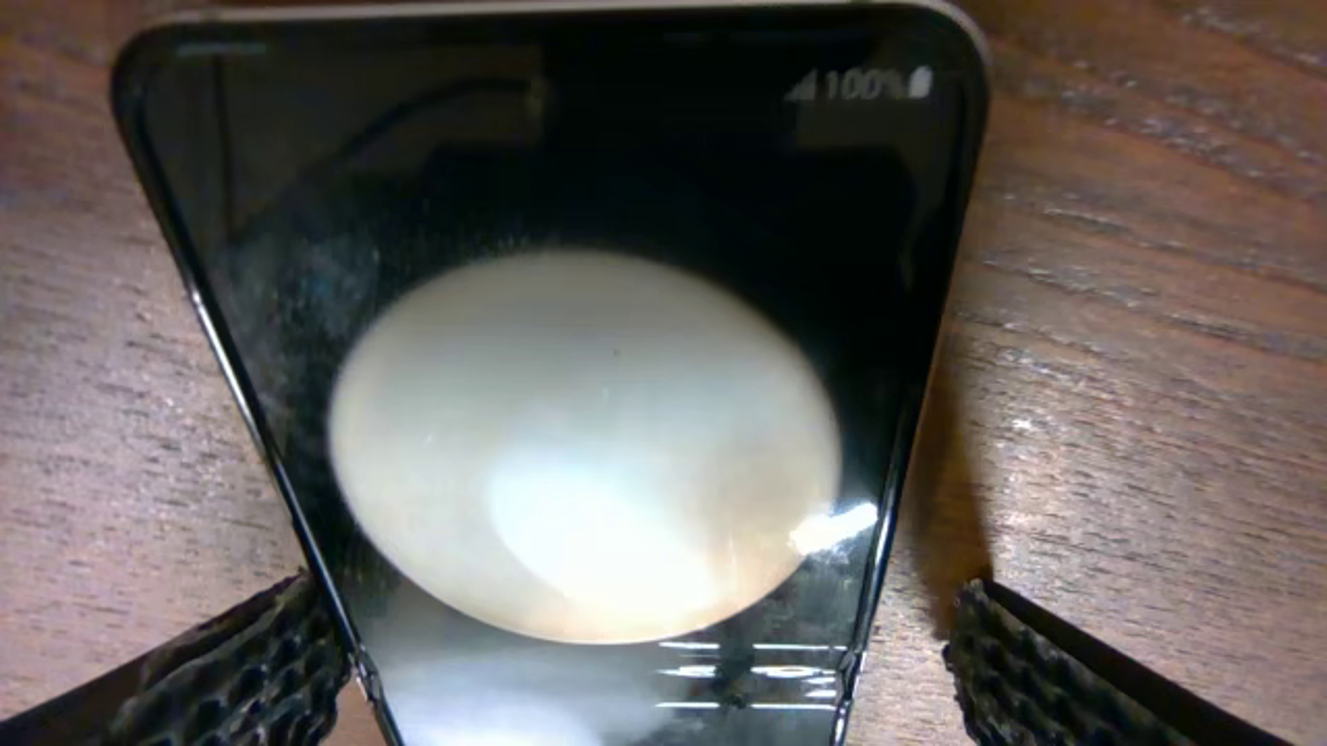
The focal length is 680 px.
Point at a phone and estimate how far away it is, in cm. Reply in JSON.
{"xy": [384, 146], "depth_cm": 5.6}
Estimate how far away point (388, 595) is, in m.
0.082
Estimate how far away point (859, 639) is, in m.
0.090
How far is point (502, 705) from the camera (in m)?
0.093
